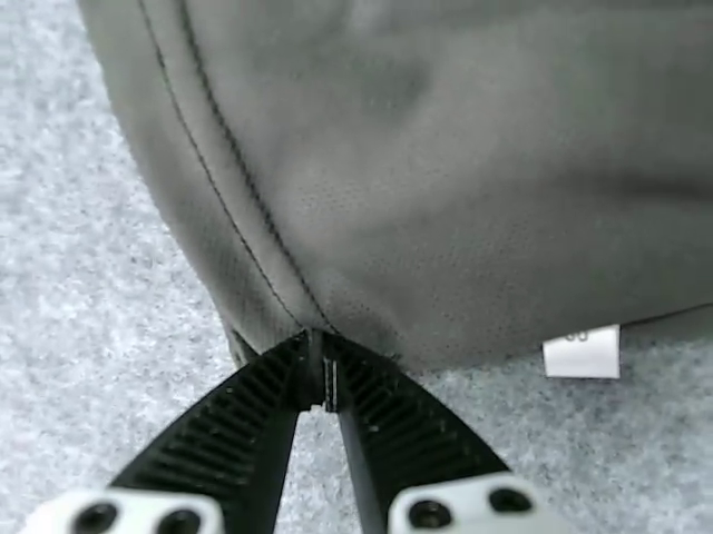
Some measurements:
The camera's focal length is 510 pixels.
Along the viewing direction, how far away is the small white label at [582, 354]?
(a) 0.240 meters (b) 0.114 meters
b
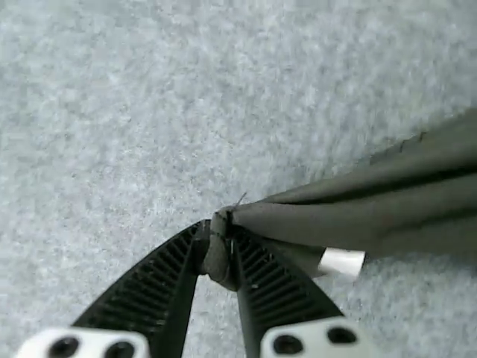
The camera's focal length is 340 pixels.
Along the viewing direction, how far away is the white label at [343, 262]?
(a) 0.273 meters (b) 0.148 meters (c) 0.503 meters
b
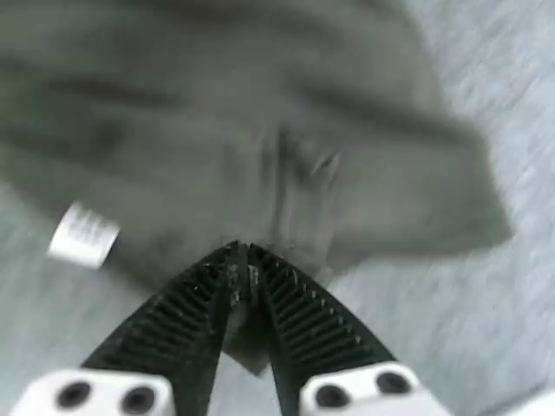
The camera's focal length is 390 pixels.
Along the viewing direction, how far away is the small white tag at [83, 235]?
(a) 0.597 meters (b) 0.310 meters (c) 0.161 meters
c
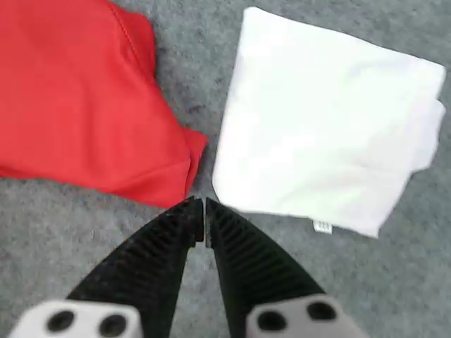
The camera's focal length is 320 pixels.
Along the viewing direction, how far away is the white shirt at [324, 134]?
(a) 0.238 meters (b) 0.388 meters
a
